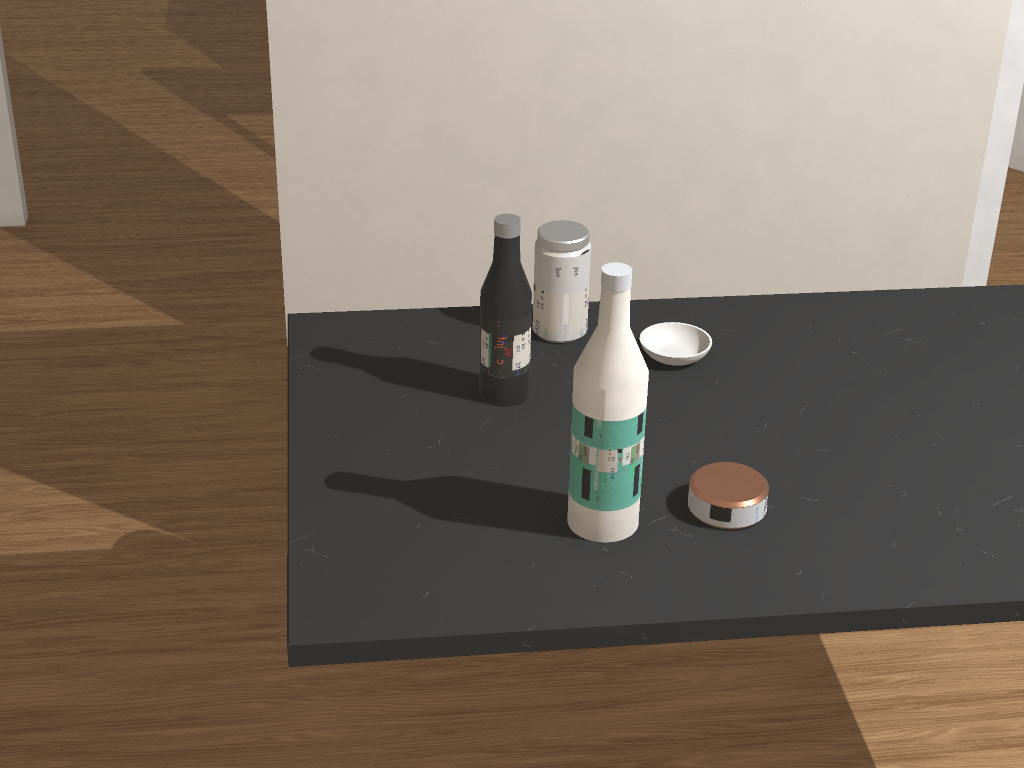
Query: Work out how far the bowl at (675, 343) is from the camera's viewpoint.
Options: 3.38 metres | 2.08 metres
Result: 2.08 metres
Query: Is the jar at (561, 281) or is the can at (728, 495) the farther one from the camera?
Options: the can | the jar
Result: the jar
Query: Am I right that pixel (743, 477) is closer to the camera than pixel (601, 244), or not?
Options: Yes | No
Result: Yes
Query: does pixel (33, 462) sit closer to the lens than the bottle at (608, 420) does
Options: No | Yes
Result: No
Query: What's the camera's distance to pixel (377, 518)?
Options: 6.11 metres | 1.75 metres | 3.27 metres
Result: 1.75 metres
